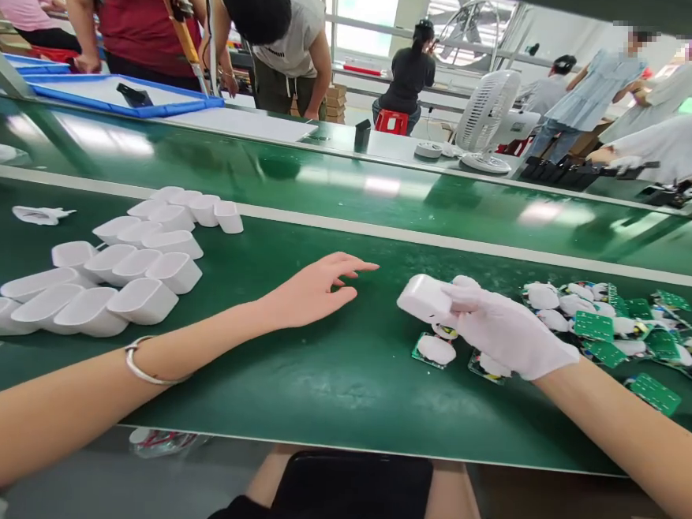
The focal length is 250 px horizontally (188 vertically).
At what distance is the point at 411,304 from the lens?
0.705 feet

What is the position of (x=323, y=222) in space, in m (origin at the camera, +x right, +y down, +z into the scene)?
(-0.034, -0.079, 0.422)

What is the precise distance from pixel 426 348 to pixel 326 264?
0.160 meters

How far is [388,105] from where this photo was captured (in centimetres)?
249.7

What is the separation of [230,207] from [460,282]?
14.28 inches

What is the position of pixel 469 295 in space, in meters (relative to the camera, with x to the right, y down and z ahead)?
(0.114, 0.044, 0.212)

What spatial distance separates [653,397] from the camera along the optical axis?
21.5 centimetres

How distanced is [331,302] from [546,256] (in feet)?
1.439

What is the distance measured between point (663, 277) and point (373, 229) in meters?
0.556

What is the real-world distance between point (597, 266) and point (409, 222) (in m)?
0.369

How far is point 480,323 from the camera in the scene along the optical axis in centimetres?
22.1

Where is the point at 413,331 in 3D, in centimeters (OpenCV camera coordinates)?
(8.2, 11.4, 28.5)

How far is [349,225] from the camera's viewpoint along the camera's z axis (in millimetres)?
424

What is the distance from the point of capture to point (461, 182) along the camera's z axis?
818 mm

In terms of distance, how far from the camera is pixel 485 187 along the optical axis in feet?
2.677

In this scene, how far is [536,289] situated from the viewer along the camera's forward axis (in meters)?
0.316

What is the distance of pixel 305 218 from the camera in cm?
42.0
